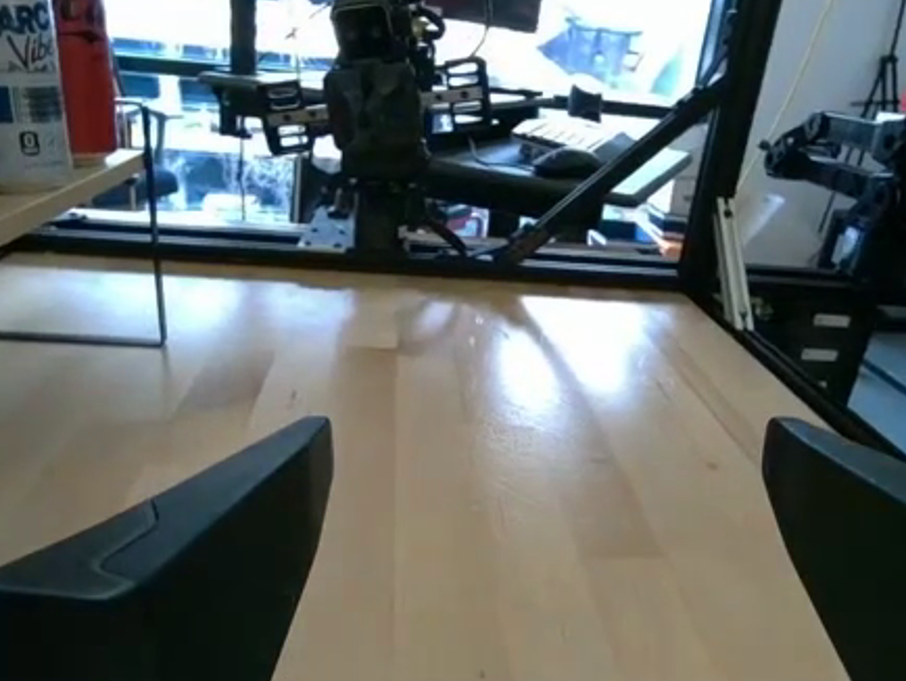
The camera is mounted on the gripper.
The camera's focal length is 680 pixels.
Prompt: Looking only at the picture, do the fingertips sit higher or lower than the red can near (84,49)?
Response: lower

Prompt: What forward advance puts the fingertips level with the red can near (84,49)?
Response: 12.3 inches

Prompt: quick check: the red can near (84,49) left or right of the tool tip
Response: left

